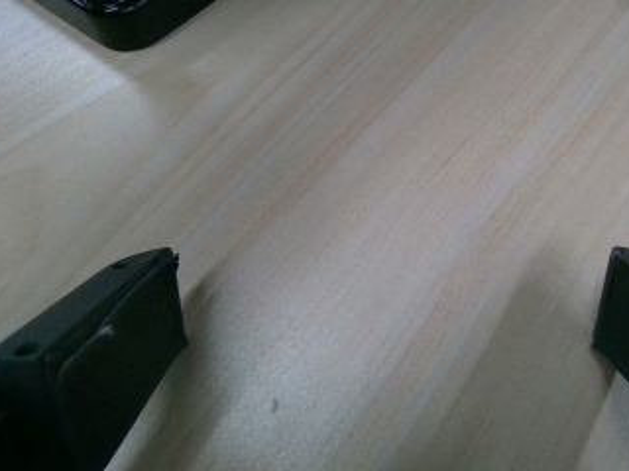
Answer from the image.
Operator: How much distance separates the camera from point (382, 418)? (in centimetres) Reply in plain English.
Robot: The distance from the camera to point (382, 418) is 8.9 centimetres.
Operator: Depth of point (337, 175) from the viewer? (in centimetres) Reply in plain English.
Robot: As far as I can tell, point (337, 175) is 11.7 centimetres from the camera.
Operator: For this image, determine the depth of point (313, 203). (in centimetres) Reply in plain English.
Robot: The camera sees point (313, 203) at a depth of 11.3 centimetres.
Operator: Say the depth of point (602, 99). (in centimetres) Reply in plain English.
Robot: The distance from the camera to point (602, 99) is 12.3 centimetres.
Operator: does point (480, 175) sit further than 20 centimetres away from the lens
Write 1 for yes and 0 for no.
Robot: 0
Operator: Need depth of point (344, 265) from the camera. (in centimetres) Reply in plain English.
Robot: The depth of point (344, 265) is 10.5 centimetres.
